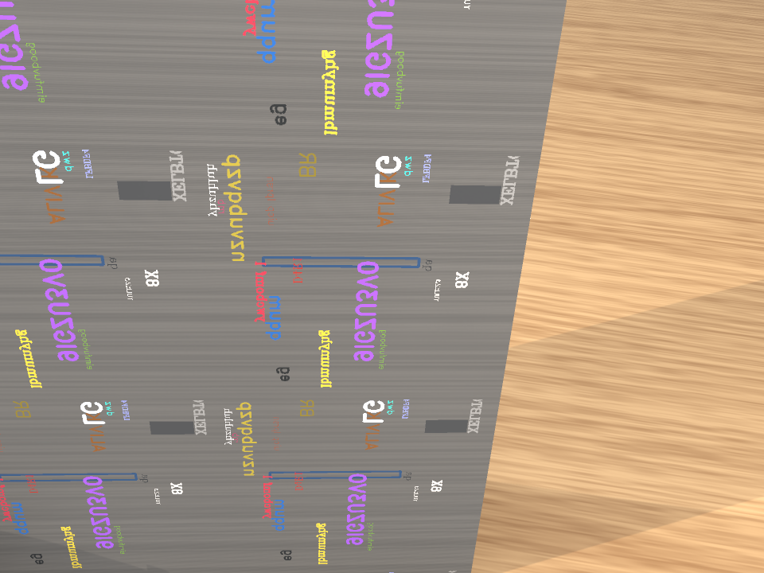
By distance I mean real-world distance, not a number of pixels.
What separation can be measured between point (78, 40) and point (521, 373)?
0.30m

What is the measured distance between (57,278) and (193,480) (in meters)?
0.09

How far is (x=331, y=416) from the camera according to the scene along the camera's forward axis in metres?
0.32

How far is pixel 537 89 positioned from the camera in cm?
25.2

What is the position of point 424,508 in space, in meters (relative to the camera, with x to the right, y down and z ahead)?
(0.015, 0.080, 0.350)

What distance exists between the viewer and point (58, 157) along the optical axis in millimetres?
257

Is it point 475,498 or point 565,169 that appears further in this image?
point 565,169

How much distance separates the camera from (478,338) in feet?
0.99

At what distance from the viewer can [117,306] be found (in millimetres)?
287

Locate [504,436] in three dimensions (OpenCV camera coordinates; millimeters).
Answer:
(56, 69, 443)

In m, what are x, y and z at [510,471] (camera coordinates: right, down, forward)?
(0.057, 0.082, 0.426)

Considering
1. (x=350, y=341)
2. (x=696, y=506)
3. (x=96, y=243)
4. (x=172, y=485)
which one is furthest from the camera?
(x=696, y=506)

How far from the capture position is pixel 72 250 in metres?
0.27

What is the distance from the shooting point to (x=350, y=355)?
0.30 m

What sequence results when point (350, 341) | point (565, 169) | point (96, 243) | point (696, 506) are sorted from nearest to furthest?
point (96, 243) < point (350, 341) < point (696, 506) < point (565, 169)

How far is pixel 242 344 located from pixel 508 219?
91mm

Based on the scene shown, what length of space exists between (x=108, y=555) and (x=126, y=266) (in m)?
0.13

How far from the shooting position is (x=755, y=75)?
78.3 cm

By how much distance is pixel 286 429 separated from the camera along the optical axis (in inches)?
12.68

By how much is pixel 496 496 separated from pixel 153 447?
15.9 cm

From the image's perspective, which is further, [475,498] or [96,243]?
[475,498]

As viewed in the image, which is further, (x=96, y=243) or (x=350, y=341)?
(x=350, y=341)

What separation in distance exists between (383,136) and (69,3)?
0.277ft
